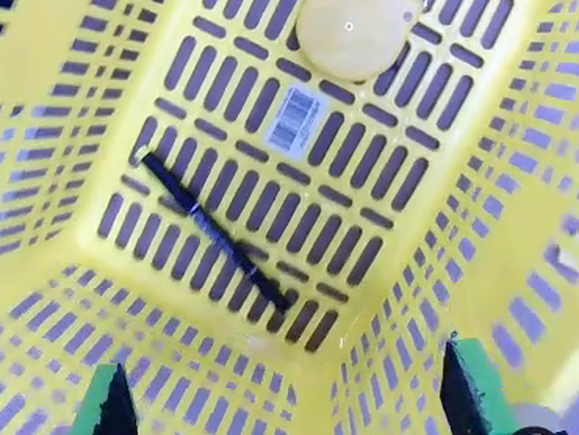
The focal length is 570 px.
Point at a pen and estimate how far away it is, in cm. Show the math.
Position in the image: (190, 204)
Endpoints: (140, 151), (285, 309)
Size in the image = √((285 - 140)² + (309 - 151)²) = 214 px
Actual size ≈ 13.0 cm
Depth = focal length · actual size / size in the image = 570 · 13.0 / 214 = 34.6 cm
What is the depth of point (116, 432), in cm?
12.3
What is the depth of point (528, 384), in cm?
15.8
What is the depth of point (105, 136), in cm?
33.2
